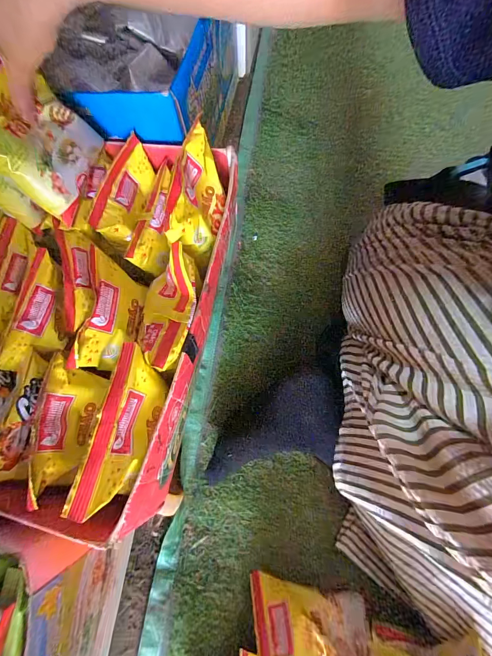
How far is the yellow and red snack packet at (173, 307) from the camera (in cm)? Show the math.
Opposite edges: (187, 254), (150, 364)
True span: about 9.9 cm
Apparent span = sqrt((187 - 150)^2 + (364 - 254)^2) = 116 px
Focal length: about 320 px
Distance = focal length * true span / apparent span = 320 * 9.9 / 116 = 27.3 cm
